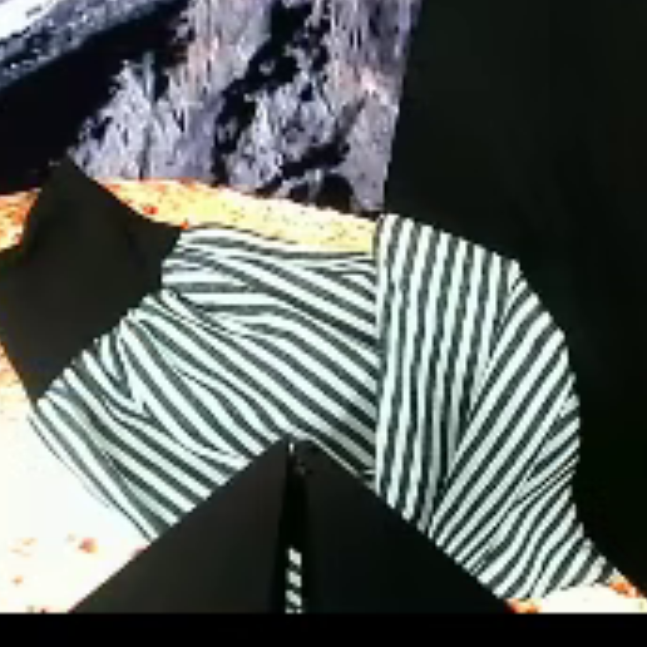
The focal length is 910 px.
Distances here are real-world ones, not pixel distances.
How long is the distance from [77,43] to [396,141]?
146 mm

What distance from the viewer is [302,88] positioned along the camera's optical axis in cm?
39.7

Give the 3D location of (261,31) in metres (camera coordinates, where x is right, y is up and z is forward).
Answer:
(-0.027, 0.129, 0.398)

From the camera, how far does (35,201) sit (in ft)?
1.209

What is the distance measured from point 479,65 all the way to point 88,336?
0.192m

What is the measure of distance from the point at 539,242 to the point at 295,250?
9.7 cm

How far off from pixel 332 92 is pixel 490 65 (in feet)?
0.233

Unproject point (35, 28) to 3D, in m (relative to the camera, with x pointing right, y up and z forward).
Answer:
(-0.125, 0.129, 0.387)

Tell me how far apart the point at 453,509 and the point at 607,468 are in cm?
7.0

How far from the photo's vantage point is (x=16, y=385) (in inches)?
13.99

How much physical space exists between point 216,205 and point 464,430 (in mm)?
142

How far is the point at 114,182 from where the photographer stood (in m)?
0.386

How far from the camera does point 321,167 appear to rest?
15.53 inches

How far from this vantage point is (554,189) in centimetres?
35.0

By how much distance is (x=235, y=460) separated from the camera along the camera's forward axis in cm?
34.7

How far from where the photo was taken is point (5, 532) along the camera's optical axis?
0.347 meters

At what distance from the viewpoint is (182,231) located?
37.9 centimetres

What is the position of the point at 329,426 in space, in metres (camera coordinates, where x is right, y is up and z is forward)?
(0.002, -0.041, 0.356)
